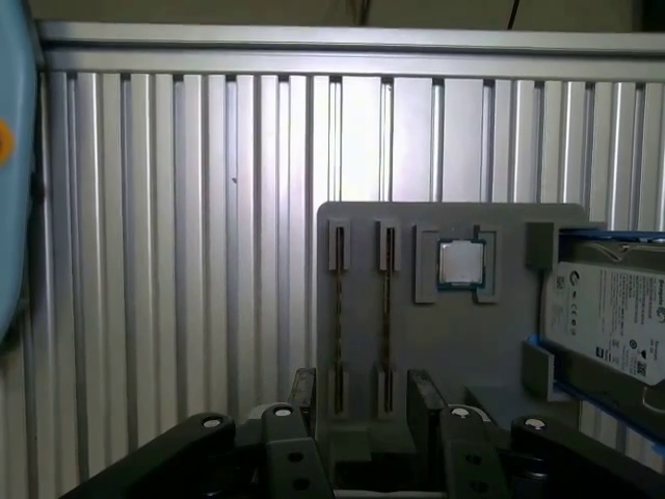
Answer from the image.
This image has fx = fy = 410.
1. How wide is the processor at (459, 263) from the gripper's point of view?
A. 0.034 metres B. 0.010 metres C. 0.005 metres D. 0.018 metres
A
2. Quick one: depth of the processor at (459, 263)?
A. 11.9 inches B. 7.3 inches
A
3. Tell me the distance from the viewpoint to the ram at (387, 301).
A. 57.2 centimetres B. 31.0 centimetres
B
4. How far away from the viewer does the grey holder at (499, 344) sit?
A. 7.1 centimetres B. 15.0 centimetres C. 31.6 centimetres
C
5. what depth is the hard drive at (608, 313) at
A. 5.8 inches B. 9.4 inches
B
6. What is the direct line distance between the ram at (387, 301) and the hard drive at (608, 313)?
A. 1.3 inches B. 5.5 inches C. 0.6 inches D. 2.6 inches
B
